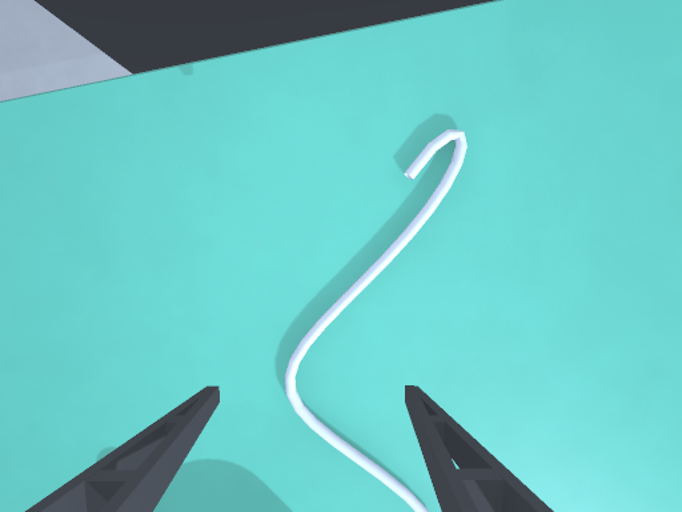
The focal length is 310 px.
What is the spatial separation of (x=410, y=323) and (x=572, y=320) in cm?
10.4

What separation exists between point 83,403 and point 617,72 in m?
0.384

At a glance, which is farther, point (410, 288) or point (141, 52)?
point (141, 52)

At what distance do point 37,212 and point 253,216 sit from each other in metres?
0.127

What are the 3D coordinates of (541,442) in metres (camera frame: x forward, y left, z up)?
(0.207, -0.133, -0.124)

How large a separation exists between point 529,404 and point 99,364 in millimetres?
276

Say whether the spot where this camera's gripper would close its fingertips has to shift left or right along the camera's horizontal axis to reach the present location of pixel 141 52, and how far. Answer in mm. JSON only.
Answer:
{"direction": "left", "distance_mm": 352}

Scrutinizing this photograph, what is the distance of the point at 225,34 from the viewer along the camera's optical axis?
0.562m

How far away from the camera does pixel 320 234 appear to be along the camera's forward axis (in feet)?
0.620

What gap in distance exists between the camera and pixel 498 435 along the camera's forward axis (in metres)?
0.205

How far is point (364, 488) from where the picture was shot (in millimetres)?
207

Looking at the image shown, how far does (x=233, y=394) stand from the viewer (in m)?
0.198

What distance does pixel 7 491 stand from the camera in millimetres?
201

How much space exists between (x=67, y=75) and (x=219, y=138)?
1.084 metres

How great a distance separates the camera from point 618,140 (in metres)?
0.188

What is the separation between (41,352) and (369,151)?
0.775 ft

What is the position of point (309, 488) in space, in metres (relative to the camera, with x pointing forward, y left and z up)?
(0.206, 0.021, -0.154)

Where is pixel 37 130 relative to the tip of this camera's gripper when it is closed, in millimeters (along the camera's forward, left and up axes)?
(62, 164, 124)

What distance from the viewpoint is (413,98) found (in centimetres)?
18.2

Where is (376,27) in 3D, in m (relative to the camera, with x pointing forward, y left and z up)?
(0.178, -0.020, 0.131)

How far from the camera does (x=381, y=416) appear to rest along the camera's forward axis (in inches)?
7.96

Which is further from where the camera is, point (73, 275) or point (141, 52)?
point (141, 52)

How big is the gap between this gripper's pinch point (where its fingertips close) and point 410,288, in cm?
10.0
